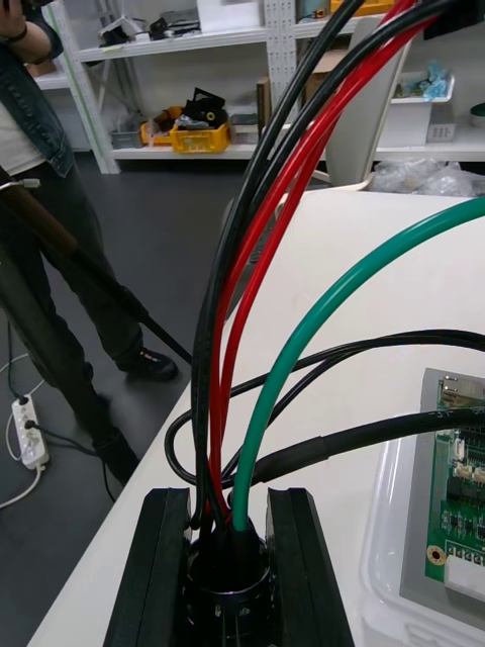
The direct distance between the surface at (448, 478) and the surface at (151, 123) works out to 3.2 meters.
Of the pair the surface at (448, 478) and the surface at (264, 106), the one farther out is the surface at (264, 106).
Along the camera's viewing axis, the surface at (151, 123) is 2.9 meters out.
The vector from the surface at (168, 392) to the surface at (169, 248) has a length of 1.0 meters.
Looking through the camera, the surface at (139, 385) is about 1.4 meters away.
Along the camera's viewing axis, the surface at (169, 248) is 2.1 meters out.
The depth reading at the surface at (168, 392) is 1.4 meters.
